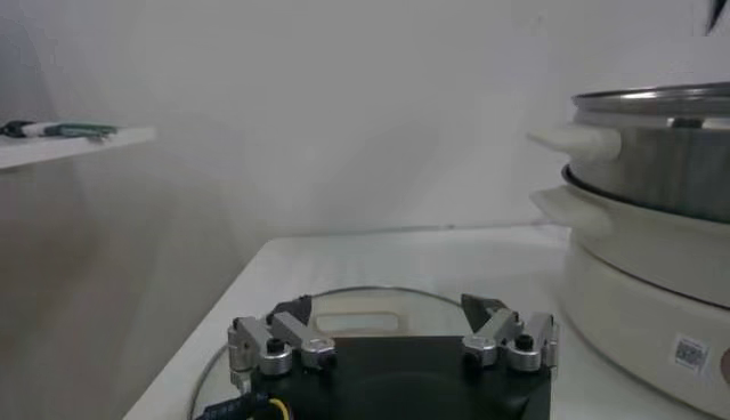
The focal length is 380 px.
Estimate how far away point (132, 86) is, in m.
0.627
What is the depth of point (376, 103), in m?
0.607
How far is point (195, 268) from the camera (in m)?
0.730
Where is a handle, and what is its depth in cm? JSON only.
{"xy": [589, 143], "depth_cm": 27.8}
